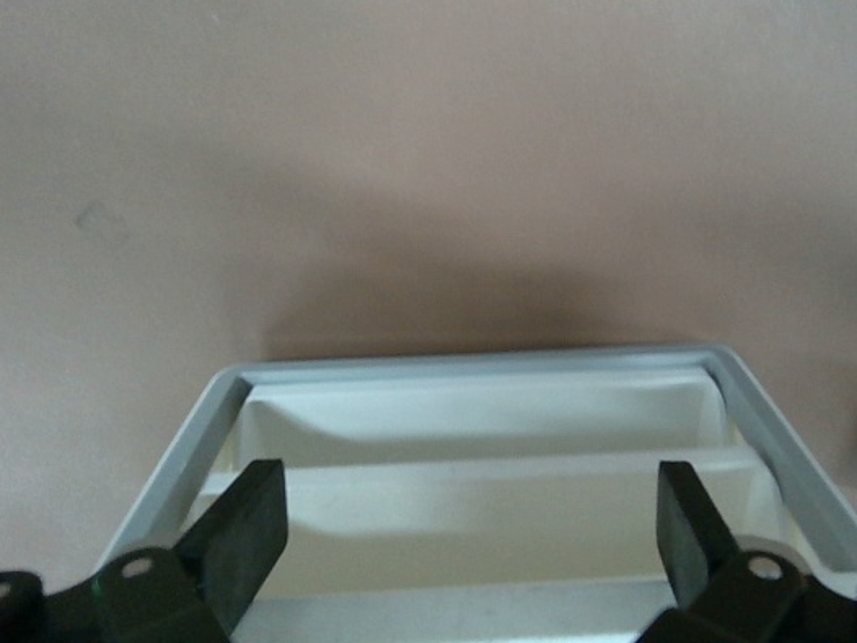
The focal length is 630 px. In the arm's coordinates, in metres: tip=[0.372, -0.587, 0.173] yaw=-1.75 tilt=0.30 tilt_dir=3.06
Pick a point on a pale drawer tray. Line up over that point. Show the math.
Pale drawer tray: pixel (473, 417)
Going straight down, the gripper lands at: (480, 245)
Gap right in the image ≈ -0.007 m
Gap up in the image ≈ -0.092 m
Image right, in the arm's axes = (cos(yaw), sin(yaw)) = (cos(-1.75), sin(-1.75)) = (-0.178, -0.984)
Image up, in the arm's axes = (-sin(yaw), cos(yaw)) = (0.984, -0.178)
Move = gap right * image right + gap up * image up = -0.007 * (-0.178, -0.984) + (-0.092) * (0.984, -0.178) = (-0.089, 0.023) m
Goal = tip + move = (0.372, -0.587) + (-0.089, 0.023) = (0.283, -0.564) m
Length of the move = sqrt((-0.089)^2 + 0.023^2) = 0.092 m
Lined up before the move (within 0.02 m)? 0.092 >= 0.02, so no
